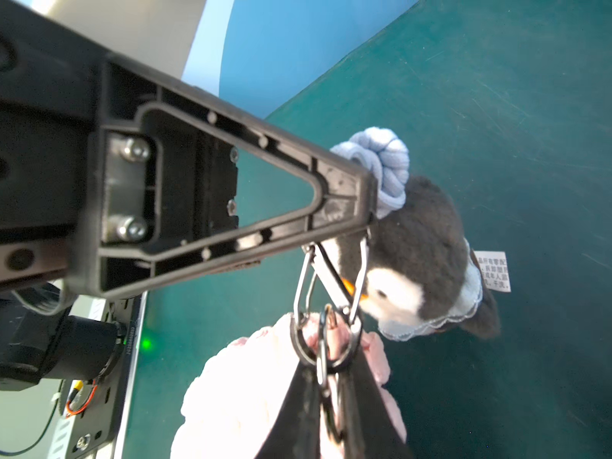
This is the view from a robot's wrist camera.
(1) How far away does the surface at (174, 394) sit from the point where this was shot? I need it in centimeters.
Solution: 29.1 centimeters
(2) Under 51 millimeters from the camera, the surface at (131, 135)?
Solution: no
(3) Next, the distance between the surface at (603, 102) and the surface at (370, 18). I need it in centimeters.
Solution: 34.3 centimeters
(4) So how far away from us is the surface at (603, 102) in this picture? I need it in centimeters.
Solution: 19.7 centimeters
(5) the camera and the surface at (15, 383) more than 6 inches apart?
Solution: yes
